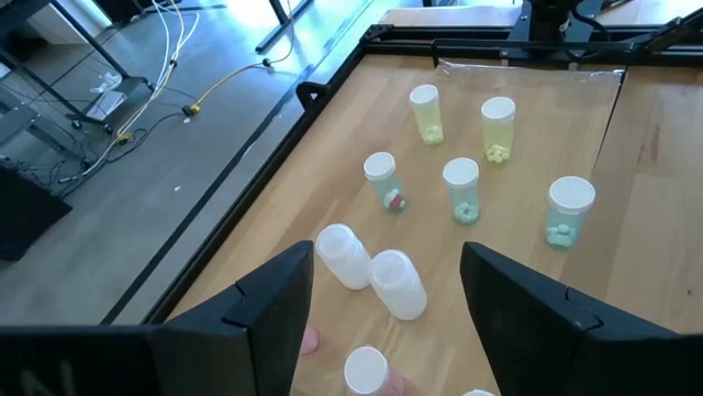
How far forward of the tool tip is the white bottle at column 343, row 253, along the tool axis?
around 14.1 centimeters
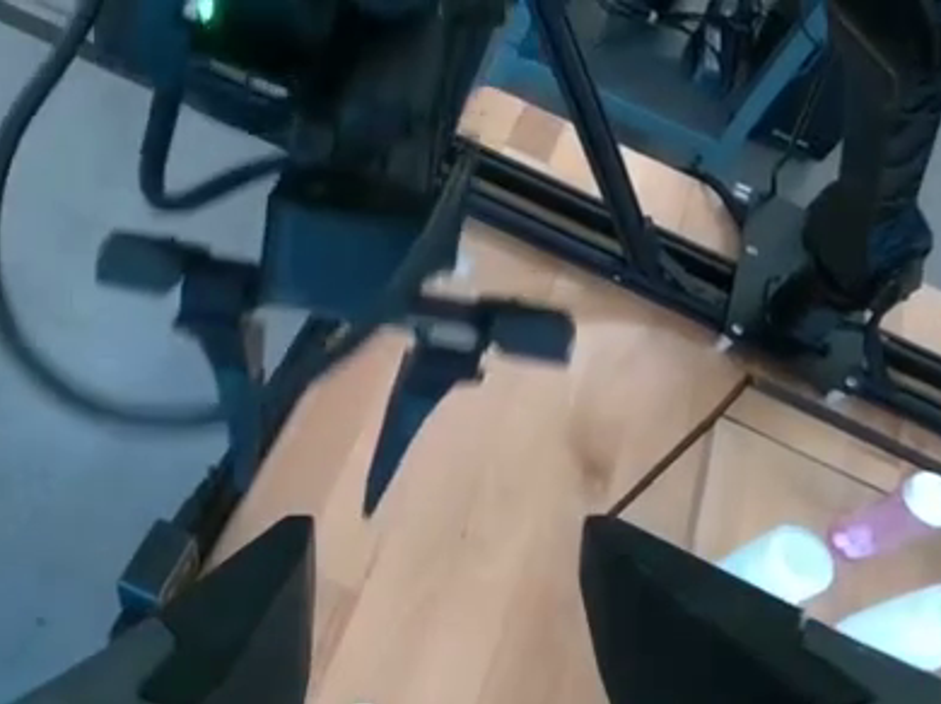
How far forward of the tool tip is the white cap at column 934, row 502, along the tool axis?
around 24.2 centimeters
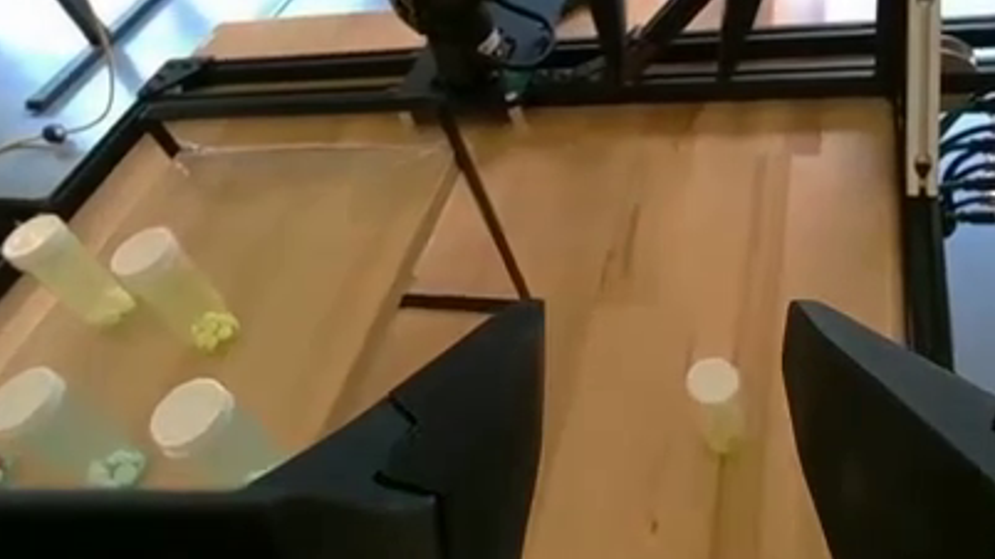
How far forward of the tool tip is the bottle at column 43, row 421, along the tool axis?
around 14.8 centimeters
